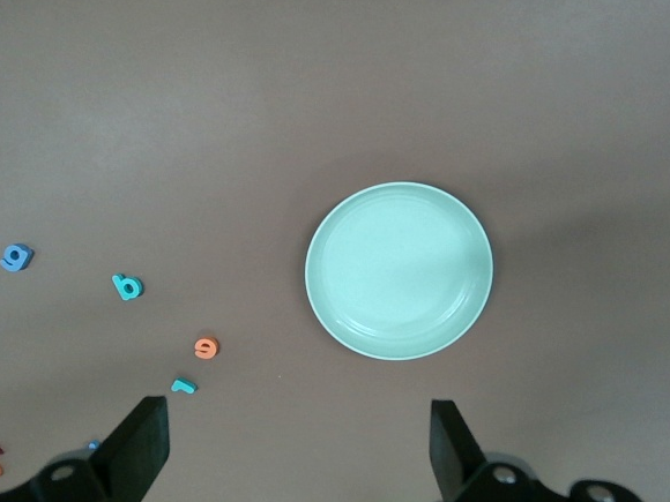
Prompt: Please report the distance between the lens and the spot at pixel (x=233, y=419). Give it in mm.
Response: Its depth is about 554 mm.

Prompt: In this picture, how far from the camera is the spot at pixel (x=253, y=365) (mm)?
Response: Somewhere near 534 mm.

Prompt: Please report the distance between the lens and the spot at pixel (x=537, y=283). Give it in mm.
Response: The spot at pixel (x=537, y=283) sits about 499 mm away.

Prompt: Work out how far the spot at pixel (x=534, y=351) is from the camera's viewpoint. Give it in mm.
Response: It's roughly 520 mm from the lens.

